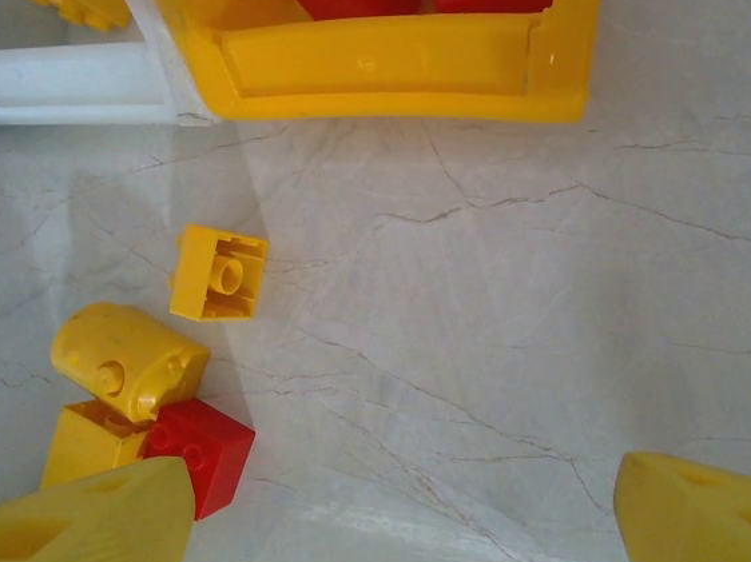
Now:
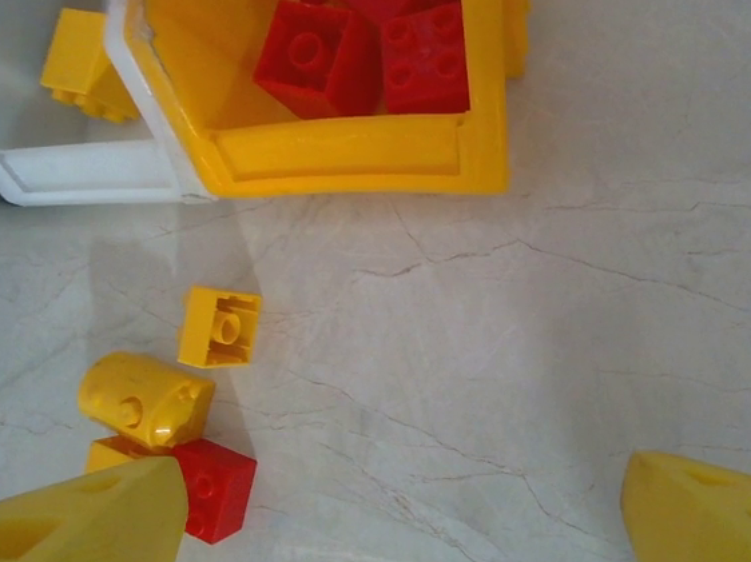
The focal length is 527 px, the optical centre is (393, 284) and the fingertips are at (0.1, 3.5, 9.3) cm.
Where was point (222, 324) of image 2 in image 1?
[222, 271]
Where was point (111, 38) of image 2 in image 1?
out of view
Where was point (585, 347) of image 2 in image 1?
[656, 316]
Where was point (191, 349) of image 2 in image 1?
[186, 298]
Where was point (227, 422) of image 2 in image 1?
[225, 383]
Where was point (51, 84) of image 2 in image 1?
out of view
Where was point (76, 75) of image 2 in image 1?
out of view
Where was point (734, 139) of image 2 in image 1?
out of view
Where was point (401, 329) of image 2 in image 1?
[433, 284]
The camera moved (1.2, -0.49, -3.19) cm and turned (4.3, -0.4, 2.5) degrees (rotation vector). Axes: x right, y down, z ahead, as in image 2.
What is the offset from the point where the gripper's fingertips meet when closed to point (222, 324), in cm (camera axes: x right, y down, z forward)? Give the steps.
Same point in image 1: (222, 271)
Lens distortion: small
Without the rotation = (222, 271) rotated by (-4.3, 0.4, -2.5) degrees = (226, 318)
Shift in y = 318 − 324 = -6 px, too small to triangulate
Depth by eye ≈ 21.5 cm
Right of the camera = (x − centre x) × depth / focal length = (222 − 393) × 21.5 / 527 = -7.0 cm
Down from the camera = (y − centre y) × depth / focal length = (324 − 284) × 21.5 / 527 = 1.6 cm
From the fingertips = (right, down, depth) − fingertips = (-7.0, 1.6, 21.5) − (0.1, 3.5, 9.3) = (-7.1, -1.9, 12.2) cm
Between the fingers? no
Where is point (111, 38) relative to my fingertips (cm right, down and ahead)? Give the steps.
Same point in image 1: out of view, so can't triangulate
Depth by eye ≈ 17.3 cm
Right of the camera ≈ -9.4 cm
Down from the camera ≈ -8.2 cm
From the fingertips = (right, down, depth) − fingertips = (-9.4, -8.2, 17.3) − (0.1, 3.5, 9.3) = (-9.5, -11.7, 8.0) cm
Between the fingers? no
